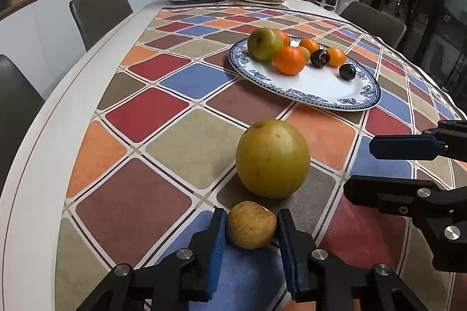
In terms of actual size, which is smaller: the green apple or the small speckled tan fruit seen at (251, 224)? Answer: the small speckled tan fruit
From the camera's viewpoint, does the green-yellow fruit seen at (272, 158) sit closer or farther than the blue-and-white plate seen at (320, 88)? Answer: closer
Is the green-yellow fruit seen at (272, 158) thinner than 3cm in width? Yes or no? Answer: no
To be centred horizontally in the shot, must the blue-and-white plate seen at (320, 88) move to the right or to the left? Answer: left
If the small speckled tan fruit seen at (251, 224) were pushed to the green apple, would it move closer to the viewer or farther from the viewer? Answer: farther
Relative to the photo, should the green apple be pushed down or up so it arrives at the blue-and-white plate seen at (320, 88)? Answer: down
